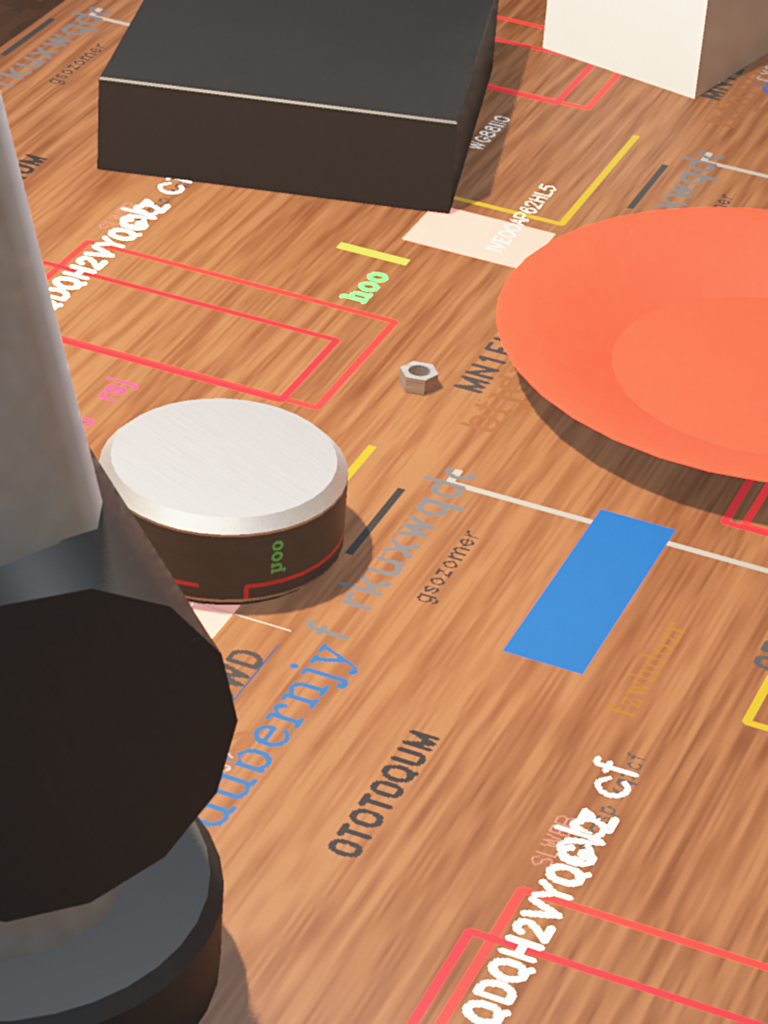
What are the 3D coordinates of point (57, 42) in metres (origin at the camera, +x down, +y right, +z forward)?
(-0.216, -0.150, 1.386)

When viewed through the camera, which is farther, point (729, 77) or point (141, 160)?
point (729, 77)

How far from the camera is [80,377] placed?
3.714ft

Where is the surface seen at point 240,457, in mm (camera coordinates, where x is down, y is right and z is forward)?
(-19, -49, 1025)

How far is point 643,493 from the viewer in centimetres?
108.9

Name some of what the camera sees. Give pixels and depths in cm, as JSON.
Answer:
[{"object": "can", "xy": [232, 496], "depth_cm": 100.4}]

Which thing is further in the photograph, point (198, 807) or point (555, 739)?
point (555, 739)

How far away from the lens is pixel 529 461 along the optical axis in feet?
3.62

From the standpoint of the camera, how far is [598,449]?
3.651 ft

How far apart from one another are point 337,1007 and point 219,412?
270mm

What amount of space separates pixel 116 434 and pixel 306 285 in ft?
0.63

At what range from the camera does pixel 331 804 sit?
36.41 inches

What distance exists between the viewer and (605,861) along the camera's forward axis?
910 mm

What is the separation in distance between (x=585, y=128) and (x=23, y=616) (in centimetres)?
67.5

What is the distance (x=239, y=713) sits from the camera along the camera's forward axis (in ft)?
3.15

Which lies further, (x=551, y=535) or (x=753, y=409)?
(x=753, y=409)

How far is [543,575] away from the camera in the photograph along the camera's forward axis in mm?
1040

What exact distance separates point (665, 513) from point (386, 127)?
0.25 m
